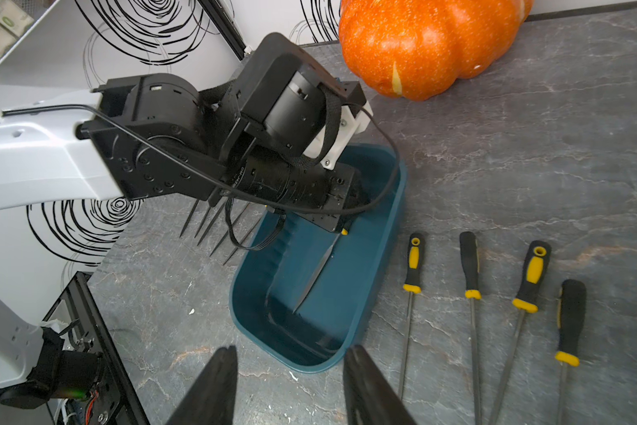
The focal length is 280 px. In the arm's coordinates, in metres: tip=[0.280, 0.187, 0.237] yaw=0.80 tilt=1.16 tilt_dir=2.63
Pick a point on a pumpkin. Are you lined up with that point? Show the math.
Pumpkin: pixel (432, 13)
Spot straight below the gripper: (414, 395)
Gap right in the image ≈ 0.122 m
Gap up in the image ≈ 0.324 m
Image right, in the arm's axes = (cos(yaw), sin(yaw)) = (cos(0.80), sin(0.80)) = (0.697, 0.717)
Image up, in the arm's axes = (-sin(yaw), cos(yaw)) = (-0.717, 0.697)
Move = gap right * image right + gap up * image up = 0.122 * (0.697, 0.717) + 0.324 * (-0.717, 0.697) = (-0.147, 0.313) m
New position = tip + move = (0.280, 0.187) + (-0.147, 0.313) = (0.133, 0.500) m
Distance to move = sqrt((-0.147)^2 + 0.313^2) = 0.346 m
Lined up (within 0.02 m)? 0.346 >= 0.02, so no
